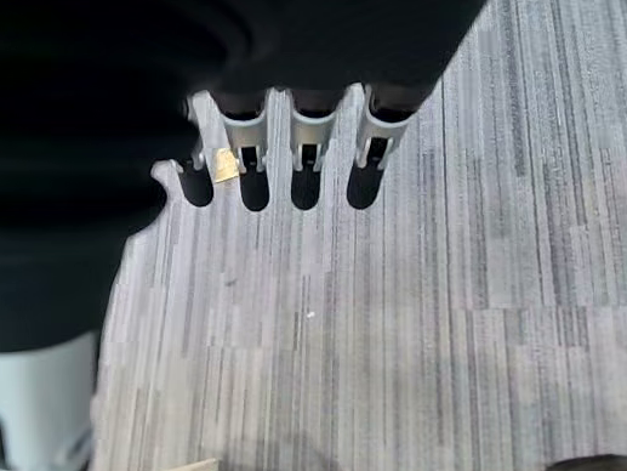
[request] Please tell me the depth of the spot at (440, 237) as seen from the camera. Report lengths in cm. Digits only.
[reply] 65.2
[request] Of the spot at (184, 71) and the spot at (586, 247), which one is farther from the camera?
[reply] spot at (586, 247)
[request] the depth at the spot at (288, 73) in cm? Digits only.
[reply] 8.6
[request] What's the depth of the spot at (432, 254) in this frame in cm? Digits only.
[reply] 65.1
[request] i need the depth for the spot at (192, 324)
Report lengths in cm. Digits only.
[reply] 84.1
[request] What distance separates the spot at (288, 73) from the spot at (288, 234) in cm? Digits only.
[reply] 70.0
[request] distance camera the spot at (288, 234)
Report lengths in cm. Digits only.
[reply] 78.4
